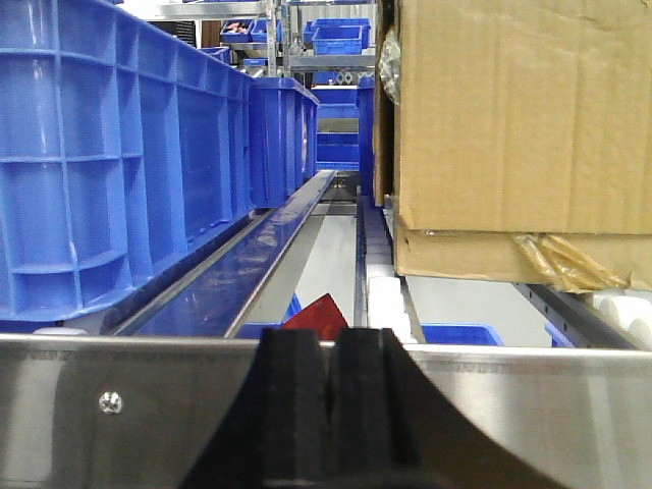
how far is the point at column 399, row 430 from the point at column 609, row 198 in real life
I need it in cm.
29.2 cm

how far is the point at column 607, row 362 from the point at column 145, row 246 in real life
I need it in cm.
25.1 cm

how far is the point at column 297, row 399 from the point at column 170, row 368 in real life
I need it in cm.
10.8 cm

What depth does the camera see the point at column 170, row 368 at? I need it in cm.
18.0 cm

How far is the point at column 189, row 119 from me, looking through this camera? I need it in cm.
40.1 cm

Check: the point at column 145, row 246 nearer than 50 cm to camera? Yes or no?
yes

